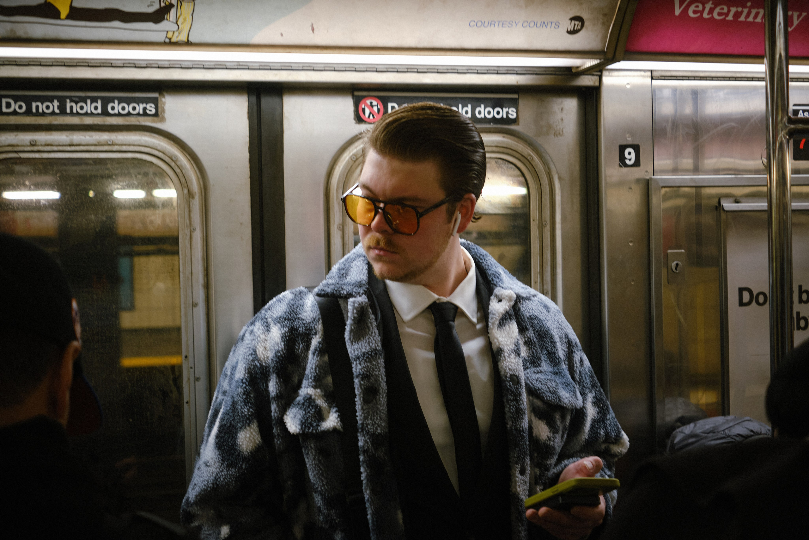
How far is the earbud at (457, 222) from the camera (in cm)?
136.2
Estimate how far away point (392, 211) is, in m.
1.357
